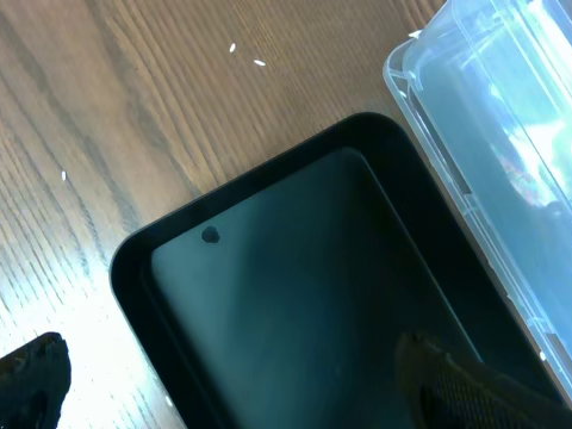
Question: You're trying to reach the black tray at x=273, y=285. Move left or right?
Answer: right

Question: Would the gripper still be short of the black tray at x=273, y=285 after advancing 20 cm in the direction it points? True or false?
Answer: false

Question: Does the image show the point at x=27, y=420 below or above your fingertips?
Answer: below

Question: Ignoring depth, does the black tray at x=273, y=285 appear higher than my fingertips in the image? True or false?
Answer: true

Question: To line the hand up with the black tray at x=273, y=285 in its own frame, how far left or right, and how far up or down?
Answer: 2.8 cm right, then 7.9 cm down

